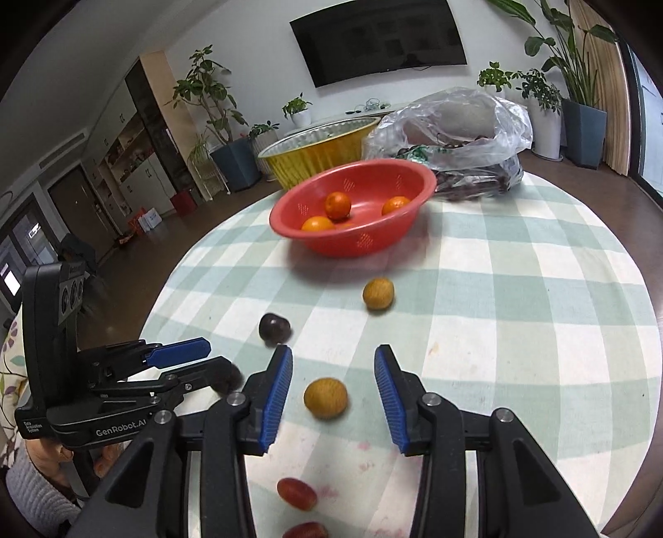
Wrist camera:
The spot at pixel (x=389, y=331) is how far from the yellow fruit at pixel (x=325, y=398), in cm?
7.7 centimetres
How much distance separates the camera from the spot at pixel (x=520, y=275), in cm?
The spot at pixel (x=520, y=275) sits about 18.8 centimetres away.
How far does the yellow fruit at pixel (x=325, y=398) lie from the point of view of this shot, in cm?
14.7 centimetres or so.
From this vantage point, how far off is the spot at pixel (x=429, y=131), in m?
About 0.349 metres from the camera.
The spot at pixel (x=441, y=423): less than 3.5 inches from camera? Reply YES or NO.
YES
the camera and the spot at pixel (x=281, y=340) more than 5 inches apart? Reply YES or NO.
YES
